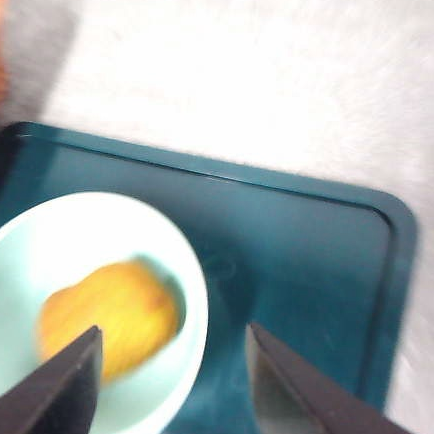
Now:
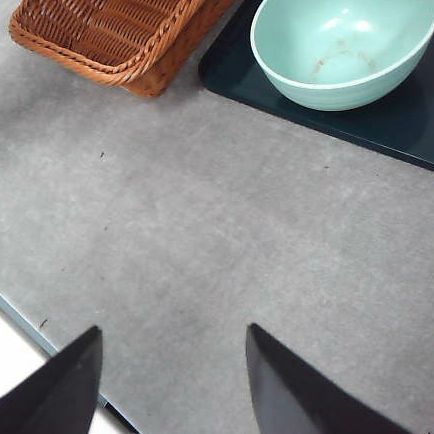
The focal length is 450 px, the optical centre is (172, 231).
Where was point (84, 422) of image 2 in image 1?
on the gripper
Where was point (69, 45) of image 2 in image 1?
out of view
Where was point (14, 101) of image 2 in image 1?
out of view
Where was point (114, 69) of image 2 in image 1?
out of view
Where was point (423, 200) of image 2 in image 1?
out of view
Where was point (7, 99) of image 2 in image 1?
out of view
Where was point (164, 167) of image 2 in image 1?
out of view
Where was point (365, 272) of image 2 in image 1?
out of view
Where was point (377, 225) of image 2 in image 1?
out of view
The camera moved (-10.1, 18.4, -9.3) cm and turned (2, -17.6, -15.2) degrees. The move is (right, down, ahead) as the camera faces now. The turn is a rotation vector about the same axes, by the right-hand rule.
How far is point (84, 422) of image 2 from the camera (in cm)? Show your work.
Match in image 1: it moves with the camera, so can't triangulate
Depth by eye ≈ 10.5 cm
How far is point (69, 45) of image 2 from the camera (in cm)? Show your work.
Match in image 1: out of view, so can't triangulate
Depth by eye ≈ 47.4 cm
